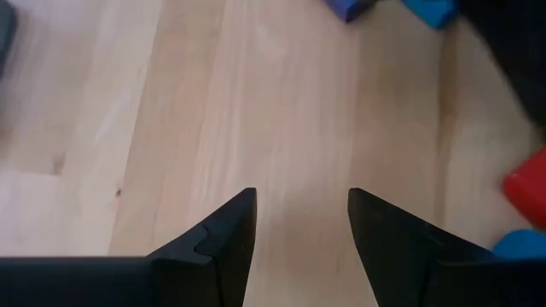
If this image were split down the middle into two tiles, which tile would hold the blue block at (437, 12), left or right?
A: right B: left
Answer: A
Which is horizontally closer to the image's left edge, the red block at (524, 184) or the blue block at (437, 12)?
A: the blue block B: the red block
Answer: A
